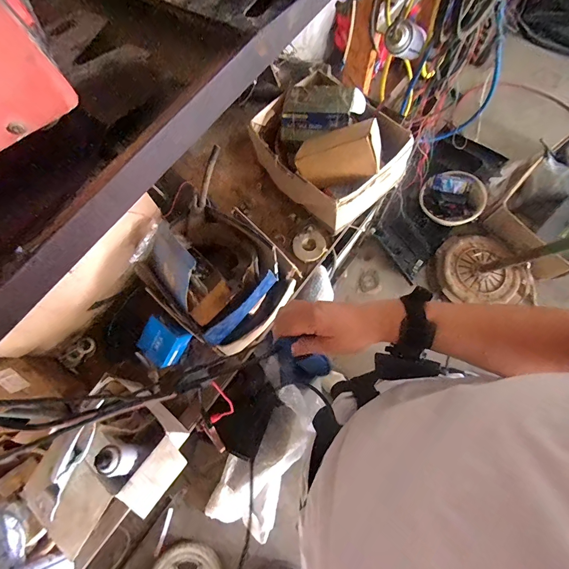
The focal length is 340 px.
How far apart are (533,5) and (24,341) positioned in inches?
83.40

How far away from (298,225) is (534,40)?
156.8cm

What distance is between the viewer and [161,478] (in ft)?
2.090

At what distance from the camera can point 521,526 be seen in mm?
169

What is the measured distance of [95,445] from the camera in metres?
0.657

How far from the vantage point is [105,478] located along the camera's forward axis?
0.625 metres

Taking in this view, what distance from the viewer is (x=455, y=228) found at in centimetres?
140.6

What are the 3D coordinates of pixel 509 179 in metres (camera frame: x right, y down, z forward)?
(0.946, -0.440, 1.432)

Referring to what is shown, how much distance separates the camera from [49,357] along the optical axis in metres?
0.799

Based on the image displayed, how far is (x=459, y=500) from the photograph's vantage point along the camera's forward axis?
0.200 meters

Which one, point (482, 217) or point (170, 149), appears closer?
point (170, 149)

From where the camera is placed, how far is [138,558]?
1.188 metres

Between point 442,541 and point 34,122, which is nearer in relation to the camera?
point 442,541

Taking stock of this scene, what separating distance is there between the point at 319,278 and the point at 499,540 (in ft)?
3.233

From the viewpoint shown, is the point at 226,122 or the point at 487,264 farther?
the point at 487,264

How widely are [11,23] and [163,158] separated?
111 millimetres

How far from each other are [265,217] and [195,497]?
0.789 m

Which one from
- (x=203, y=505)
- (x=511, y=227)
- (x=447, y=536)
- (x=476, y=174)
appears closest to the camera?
(x=447, y=536)

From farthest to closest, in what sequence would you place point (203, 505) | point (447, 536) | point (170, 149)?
point (203, 505) > point (170, 149) > point (447, 536)

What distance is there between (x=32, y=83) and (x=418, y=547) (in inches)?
14.19

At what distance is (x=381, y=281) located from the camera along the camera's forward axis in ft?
4.704

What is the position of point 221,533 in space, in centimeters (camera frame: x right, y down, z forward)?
(-22.1, 86.7, 118.8)

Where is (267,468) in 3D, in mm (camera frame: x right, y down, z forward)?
(-46, 511, 945)
